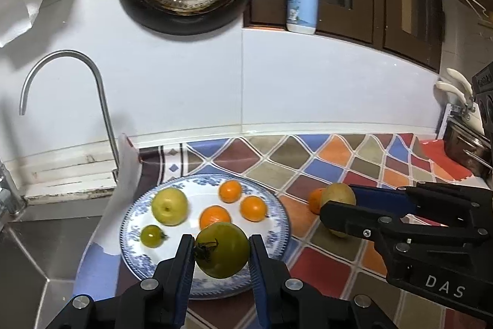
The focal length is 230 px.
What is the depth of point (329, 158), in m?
0.45
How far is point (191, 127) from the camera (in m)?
0.42
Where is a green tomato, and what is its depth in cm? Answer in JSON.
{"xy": [222, 255], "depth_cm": 11.1}
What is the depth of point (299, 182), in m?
0.38
